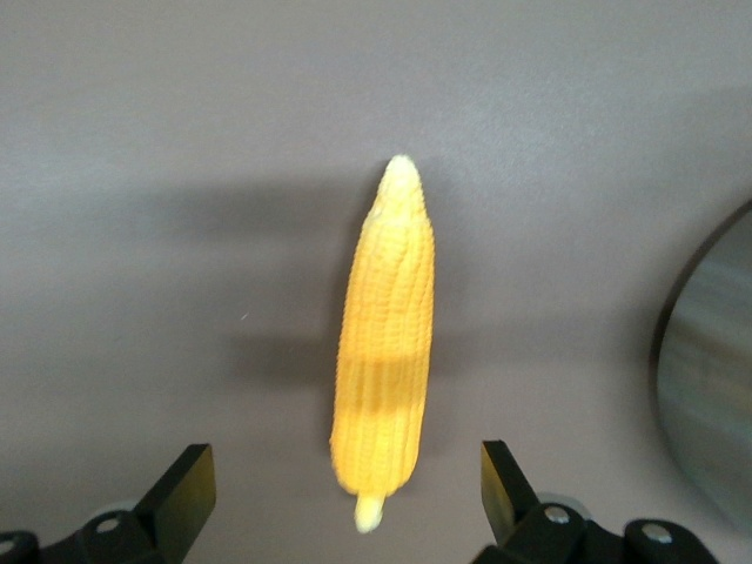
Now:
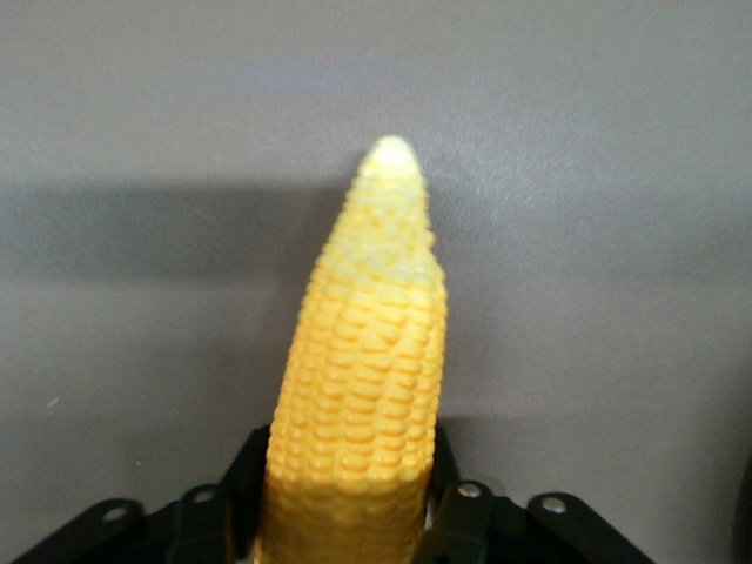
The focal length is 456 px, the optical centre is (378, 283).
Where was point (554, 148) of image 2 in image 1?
[519, 147]
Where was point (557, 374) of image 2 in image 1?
[531, 281]
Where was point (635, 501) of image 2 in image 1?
[586, 356]
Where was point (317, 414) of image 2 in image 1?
[396, 300]
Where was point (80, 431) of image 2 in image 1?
[260, 330]
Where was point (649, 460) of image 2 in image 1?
[593, 330]
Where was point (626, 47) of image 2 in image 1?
[558, 84]
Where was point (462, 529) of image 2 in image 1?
on the gripper
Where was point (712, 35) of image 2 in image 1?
[610, 72]
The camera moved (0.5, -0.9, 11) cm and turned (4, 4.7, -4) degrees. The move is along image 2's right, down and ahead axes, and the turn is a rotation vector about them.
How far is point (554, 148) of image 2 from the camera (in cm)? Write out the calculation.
In image 1: (519, 147)
Lens distortion: small
Corrected for the turn = (519, 147) rotated by (-4, -4.7, 4) degrees = (485, 192)
Shift in x = 485 - 554 = -69 px
Pixels from centre = 485 - 378 = 107 px
Depth = (focal length * move right - pixels from centre * move ahead) / shift = (456 * 0.5 - 107 * 11) / (-69) = (228 - 1177) / (-69) = -949 / (-69) = 13.8 cm
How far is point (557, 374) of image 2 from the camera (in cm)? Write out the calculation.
In image 1: (531, 281)
Lens distortion: small
Corrected for the turn = (531, 281) rotated by (-4, -4.7, 4) degrees = (489, 322)
Shift in x = 489 - 557 = -68 px
Pixels from centre = 489 - 378 = 111 px
Depth = (focal length * move right - pixels from centre * move ahead) / shift = (456 * 0.5 - 111 * 11) / (-68) = (228 - 1221) / (-68) = -993 / (-68) = 14.6 cm
